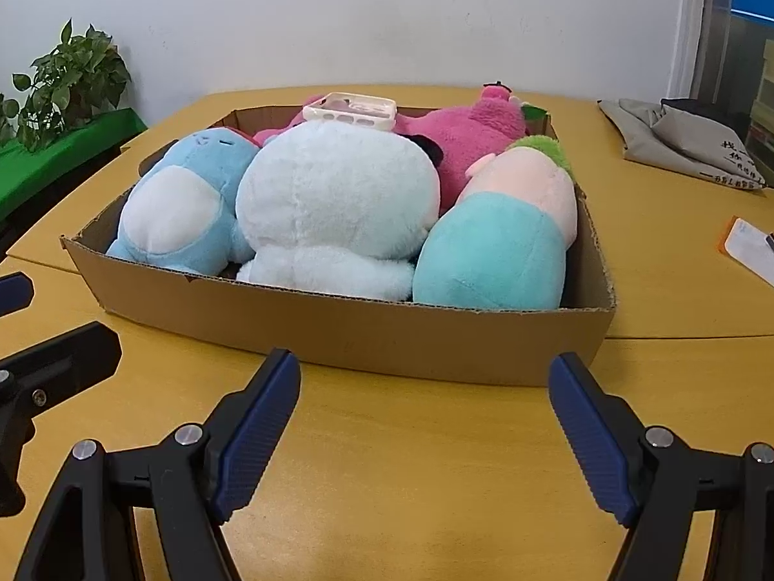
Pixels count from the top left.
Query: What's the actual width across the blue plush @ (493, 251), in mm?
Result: 91 millimetres
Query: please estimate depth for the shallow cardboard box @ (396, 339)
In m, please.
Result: 0.232 metres
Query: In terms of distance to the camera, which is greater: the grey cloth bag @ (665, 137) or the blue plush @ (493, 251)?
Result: The grey cloth bag
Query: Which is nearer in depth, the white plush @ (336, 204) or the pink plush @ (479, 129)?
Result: The white plush
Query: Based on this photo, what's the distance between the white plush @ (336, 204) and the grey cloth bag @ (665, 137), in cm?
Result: 61.1 centimetres
